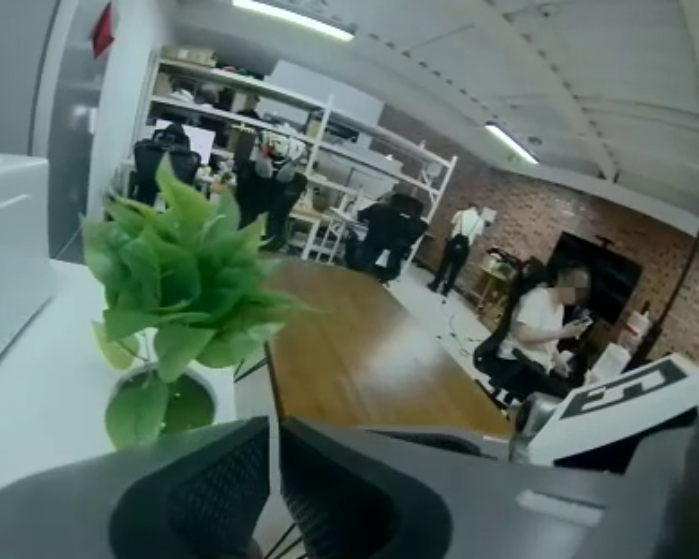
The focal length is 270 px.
(1) depth of the plant at (176, 284)
Give it in m. A rough figure will do.
Solution: 0.14 m
(2) Determine whether point (311, 367) is positioned at a distance of less than 1 m from the camera.
Solution: Yes
(3) What's the camera depth reading for point (288, 54) in m? A rough figure will do.
Solution: 2.74 m
(4) How far back from the lens is point (175, 320) in m? A rough figure will do.
Solution: 0.14 m
(5) Is point (70, 371) nearer the camera than point (76, 234), or is it the reverse?
Solution: Point (70, 371)
(6) is point (487, 112) behind point (212, 53) depth-wise
Solution: Yes
(7) Report the point-to-point distance between the plant at (176, 284) and point (175, 320). Give it in m. A rough figure will do.
Solution: 0.02 m
